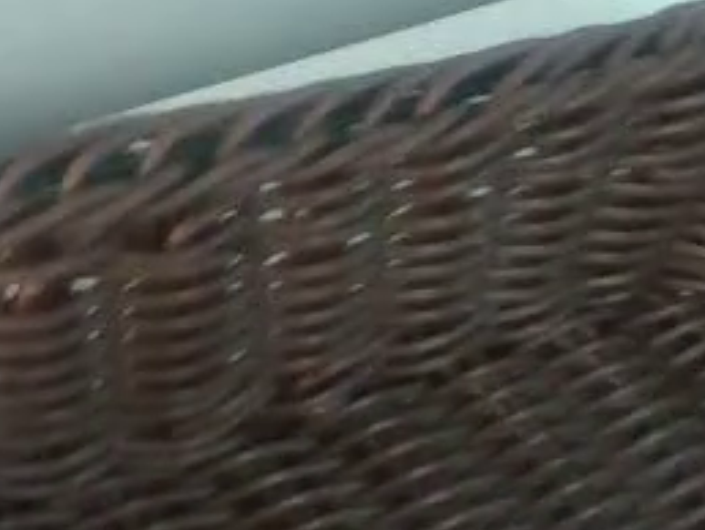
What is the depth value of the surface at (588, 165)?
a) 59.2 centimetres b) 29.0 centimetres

b

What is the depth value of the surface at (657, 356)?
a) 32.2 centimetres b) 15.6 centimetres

a

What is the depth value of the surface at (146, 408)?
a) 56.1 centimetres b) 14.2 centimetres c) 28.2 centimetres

c

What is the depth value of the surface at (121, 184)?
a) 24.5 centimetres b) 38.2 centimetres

a

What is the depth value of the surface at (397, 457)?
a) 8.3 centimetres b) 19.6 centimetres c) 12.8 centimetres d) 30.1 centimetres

d

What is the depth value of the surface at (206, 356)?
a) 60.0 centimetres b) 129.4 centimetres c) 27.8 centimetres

c

